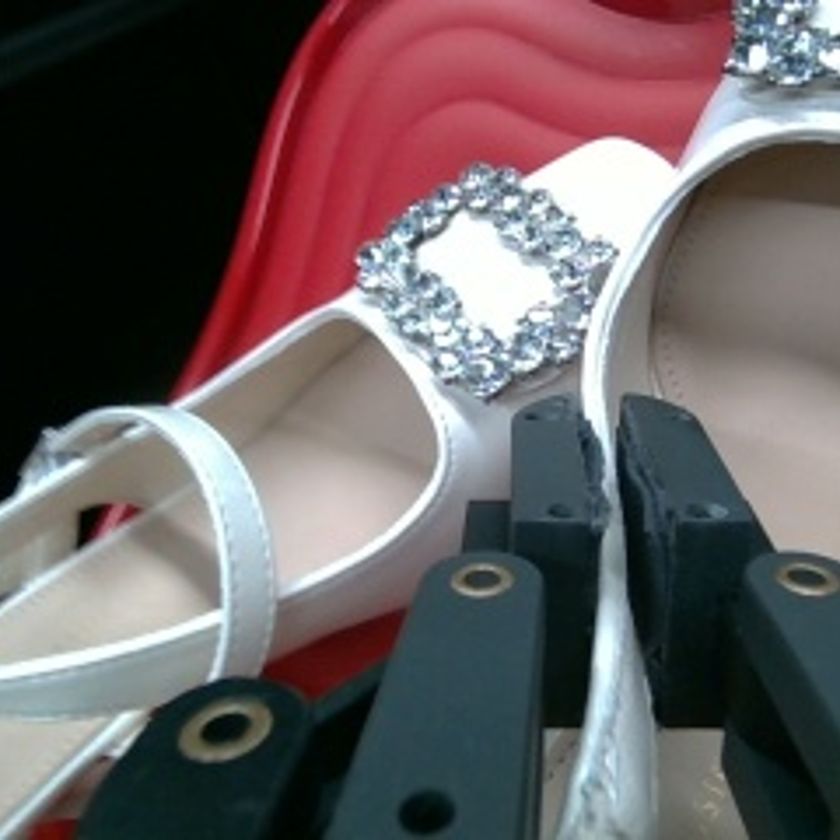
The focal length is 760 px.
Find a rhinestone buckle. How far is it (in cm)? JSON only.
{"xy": [481, 358], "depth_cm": 14.2}
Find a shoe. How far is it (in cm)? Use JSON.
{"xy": [299, 481], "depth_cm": 18.9}
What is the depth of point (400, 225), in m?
0.165
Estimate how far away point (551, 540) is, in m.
0.080
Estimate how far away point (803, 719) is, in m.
0.059
